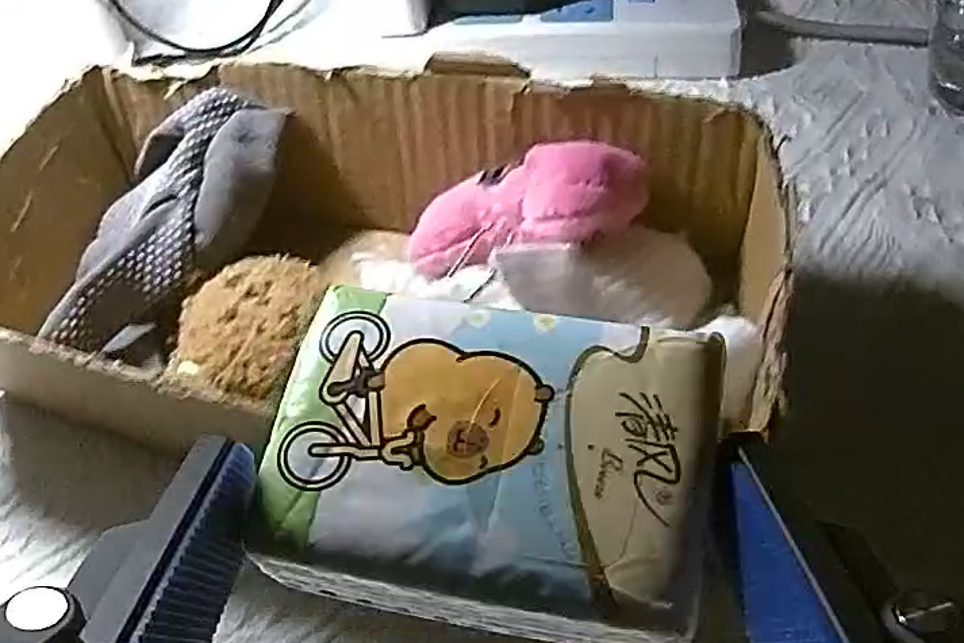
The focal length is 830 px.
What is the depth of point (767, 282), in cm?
20.5
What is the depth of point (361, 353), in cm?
12.0
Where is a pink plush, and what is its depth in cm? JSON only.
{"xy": [576, 190], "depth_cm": 22.5}
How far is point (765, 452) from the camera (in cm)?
10.5
